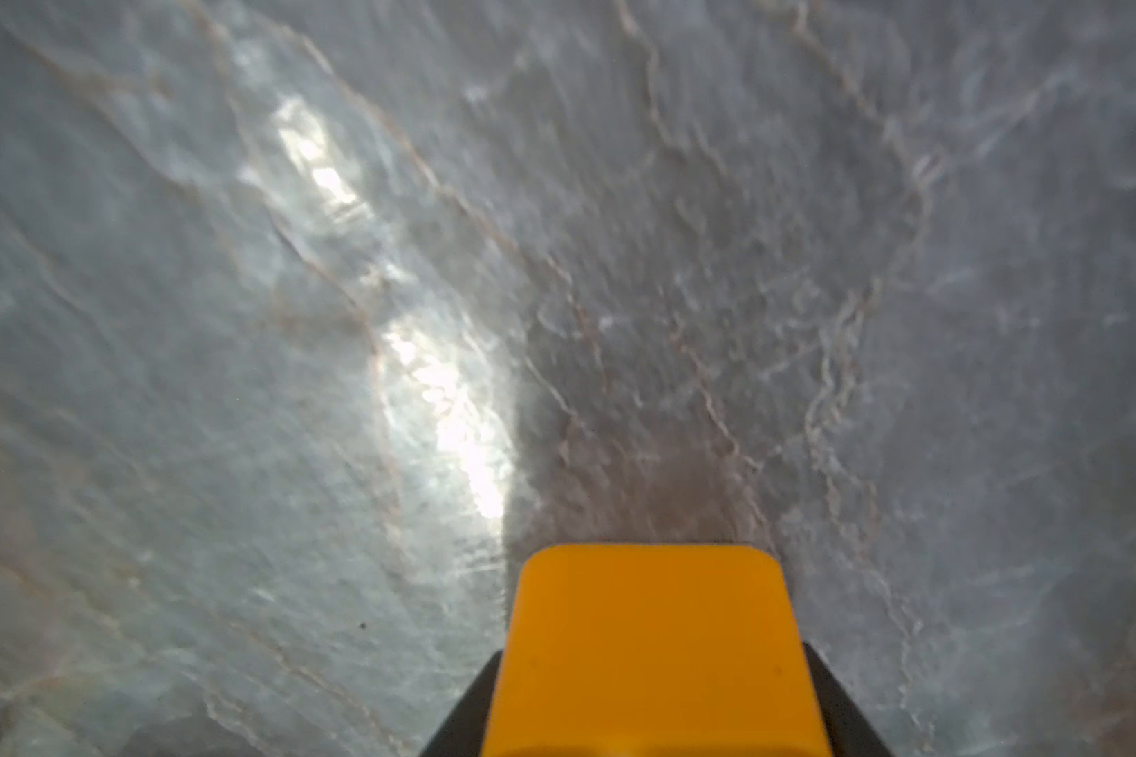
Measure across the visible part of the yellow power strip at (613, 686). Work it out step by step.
Real span ≈ 4.6 cm
Edges: (495, 686), (813, 686)
Apparent span = 813 - 495 = 318 px
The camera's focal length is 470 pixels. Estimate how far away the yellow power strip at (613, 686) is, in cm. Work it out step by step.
Distance from the camera = focal length · real span / apparent span = 470 · 4.6 / 318 = 6.8 cm
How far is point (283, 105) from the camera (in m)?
0.050
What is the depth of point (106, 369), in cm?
6.5
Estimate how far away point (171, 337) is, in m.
0.063
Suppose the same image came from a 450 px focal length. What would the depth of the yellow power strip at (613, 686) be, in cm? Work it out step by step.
Distance from the camera = focal length · real span / apparent span = 450 · 4.6 / 318 = 6.5 cm
